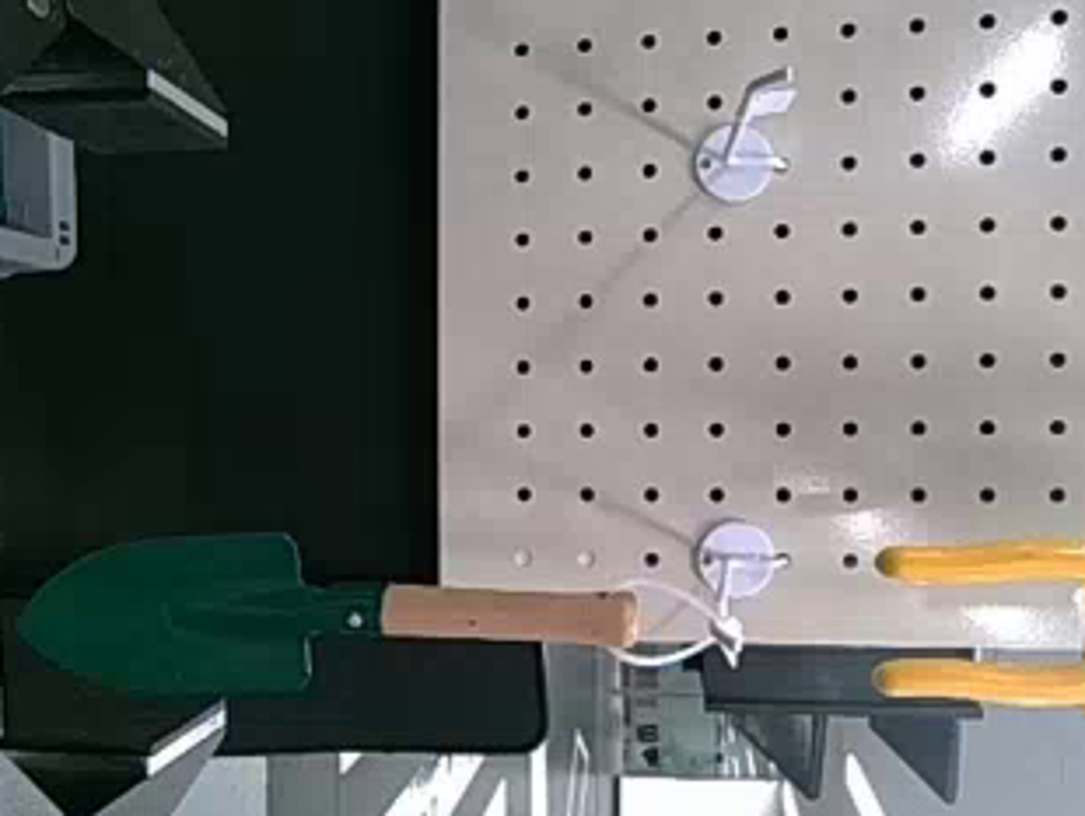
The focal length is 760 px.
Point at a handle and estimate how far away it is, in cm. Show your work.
Position in the image: (439, 614)
Opposite edges: (383, 612), (635, 620)
Size in the image = √((635 − 383)² + (620 − 612)²) = 252 px
Real size ≈ 8.8 cm
Distance = focal length × real size / size in the image = 760 × 8.8 / 252 = 26.5 cm
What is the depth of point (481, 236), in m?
0.35
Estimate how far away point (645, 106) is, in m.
0.34
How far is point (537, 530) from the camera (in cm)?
34.5
